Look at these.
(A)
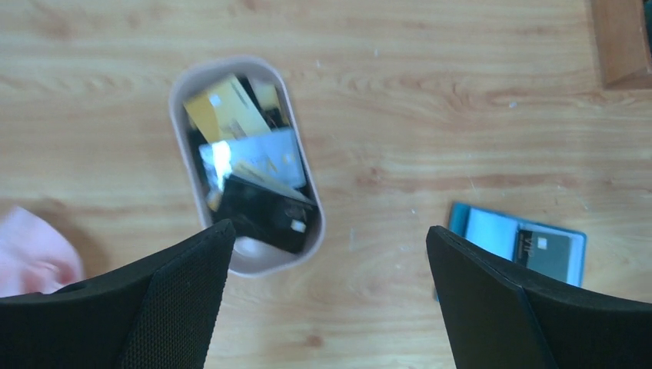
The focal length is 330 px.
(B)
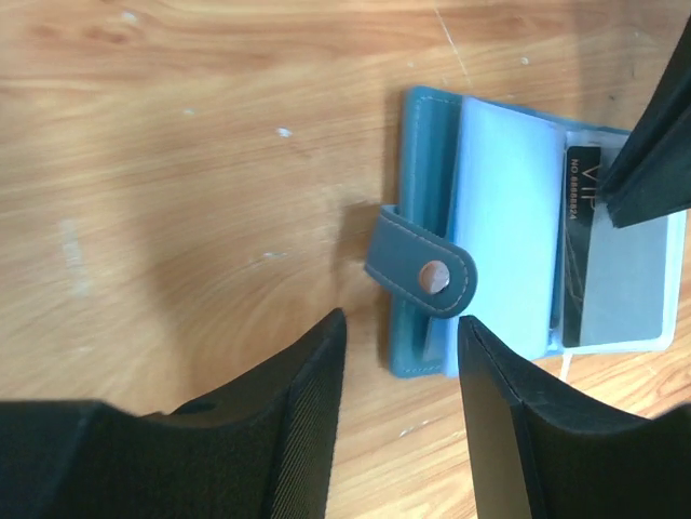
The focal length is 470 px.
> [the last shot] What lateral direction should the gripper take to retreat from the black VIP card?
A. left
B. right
A. left
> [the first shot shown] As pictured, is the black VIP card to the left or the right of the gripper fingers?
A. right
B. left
A. right
